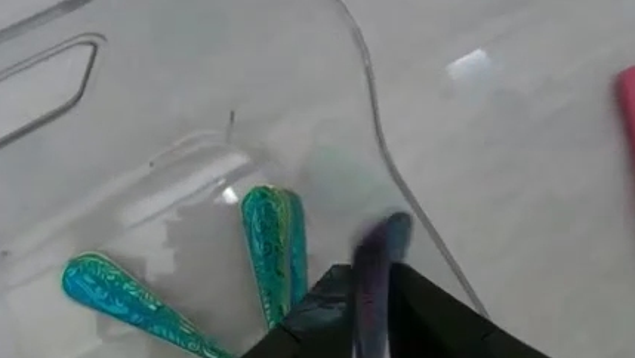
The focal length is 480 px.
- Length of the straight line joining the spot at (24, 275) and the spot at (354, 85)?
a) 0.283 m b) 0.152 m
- b
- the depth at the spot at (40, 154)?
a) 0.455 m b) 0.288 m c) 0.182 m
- c
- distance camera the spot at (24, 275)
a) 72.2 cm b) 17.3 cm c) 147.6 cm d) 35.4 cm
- b
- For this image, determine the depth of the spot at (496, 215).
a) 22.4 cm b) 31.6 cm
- a
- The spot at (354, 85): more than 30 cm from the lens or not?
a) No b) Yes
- a
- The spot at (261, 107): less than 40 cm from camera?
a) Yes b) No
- a
